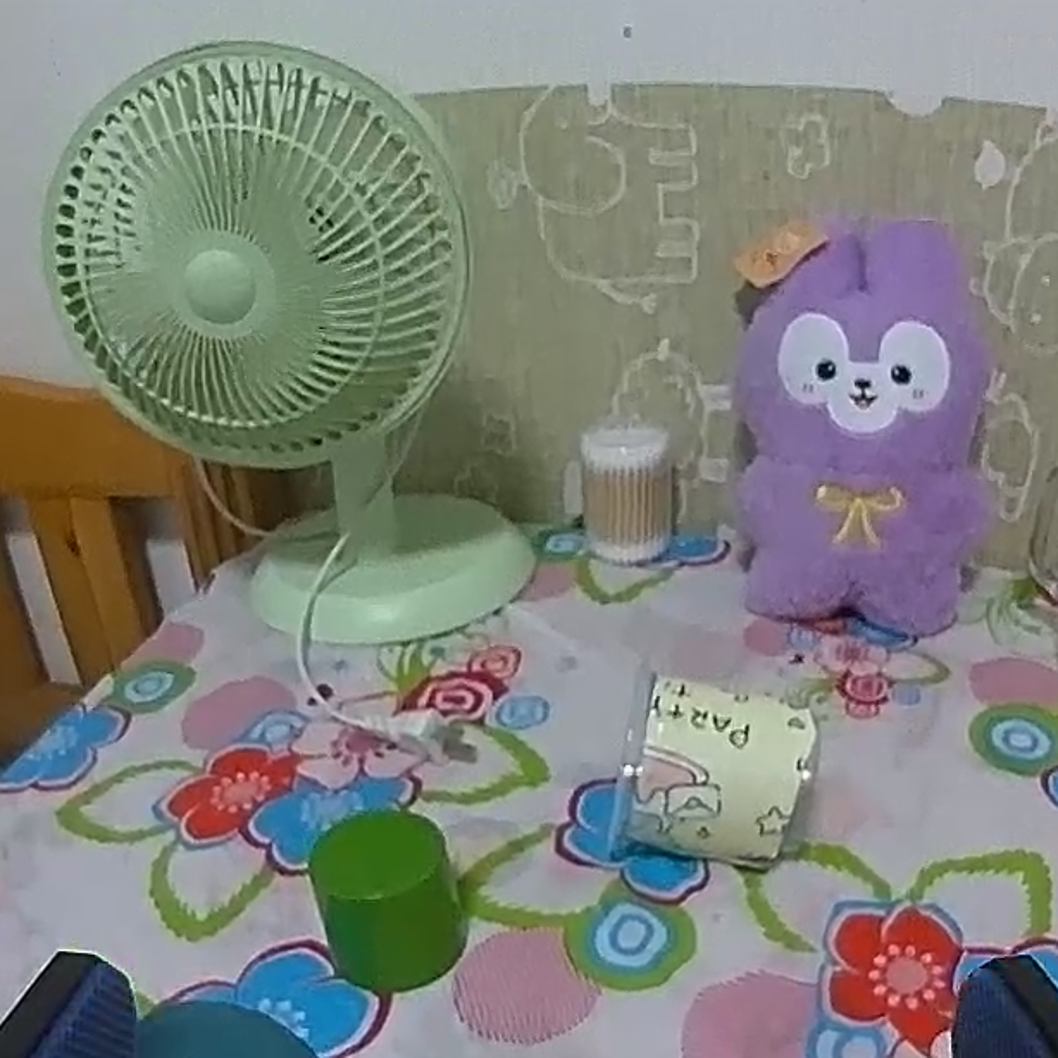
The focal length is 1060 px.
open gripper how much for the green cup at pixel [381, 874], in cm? It's about 4.7cm across.
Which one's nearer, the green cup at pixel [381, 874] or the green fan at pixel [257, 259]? That would be the green cup.
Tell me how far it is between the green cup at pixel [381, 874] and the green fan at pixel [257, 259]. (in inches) The distance is about 10.7in.
